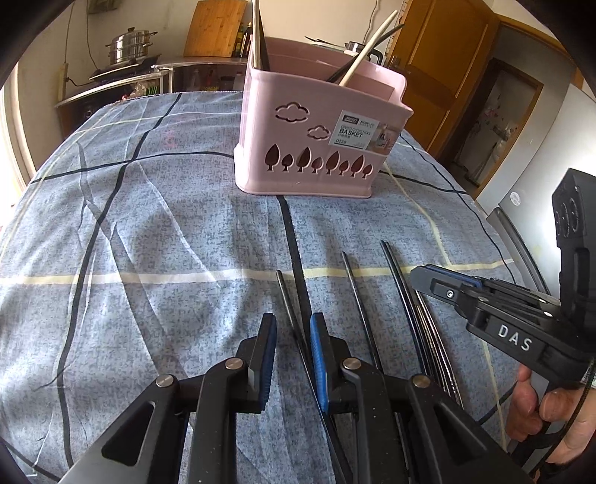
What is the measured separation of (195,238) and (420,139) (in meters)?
1.80

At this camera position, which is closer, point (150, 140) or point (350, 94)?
point (350, 94)

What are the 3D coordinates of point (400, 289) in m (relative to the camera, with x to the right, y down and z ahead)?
(0.084, 0.023, 0.168)

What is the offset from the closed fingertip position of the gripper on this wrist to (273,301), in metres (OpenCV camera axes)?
(-0.013, -0.010, 0.009)

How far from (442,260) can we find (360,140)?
0.478 feet

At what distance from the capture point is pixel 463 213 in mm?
284

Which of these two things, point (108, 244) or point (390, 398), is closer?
point (390, 398)

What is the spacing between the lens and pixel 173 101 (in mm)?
314

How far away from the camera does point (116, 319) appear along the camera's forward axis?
0.10m

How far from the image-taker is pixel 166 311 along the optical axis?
0.385 ft

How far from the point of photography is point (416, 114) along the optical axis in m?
1.17

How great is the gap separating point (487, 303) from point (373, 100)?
163 millimetres

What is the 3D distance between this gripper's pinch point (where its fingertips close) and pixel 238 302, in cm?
3.5

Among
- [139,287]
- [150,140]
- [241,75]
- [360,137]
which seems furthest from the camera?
[241,75]

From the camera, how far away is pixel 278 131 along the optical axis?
0.513 feet

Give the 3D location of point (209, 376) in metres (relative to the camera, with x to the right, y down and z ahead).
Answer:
(-0.031, 0.041, 0.070)

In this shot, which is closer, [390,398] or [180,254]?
[390,398]

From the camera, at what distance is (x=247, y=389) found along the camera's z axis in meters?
0.07

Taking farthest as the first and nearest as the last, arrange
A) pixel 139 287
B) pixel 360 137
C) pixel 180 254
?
pixel 360 137
pixel 180 254
pixel 139 287

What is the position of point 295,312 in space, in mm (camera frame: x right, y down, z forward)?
(0, 32, 139)

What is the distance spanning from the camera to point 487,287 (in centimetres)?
12.6

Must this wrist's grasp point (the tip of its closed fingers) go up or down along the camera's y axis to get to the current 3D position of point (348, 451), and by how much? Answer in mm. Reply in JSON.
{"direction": "down", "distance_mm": 73}

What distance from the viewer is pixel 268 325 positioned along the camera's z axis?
0.11 metres

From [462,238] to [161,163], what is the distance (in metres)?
0.36

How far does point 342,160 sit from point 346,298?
0.13m

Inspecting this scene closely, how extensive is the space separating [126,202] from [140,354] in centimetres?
13.2

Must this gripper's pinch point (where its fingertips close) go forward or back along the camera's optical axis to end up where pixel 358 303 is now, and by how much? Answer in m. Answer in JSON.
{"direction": "forward", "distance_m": 0.021}
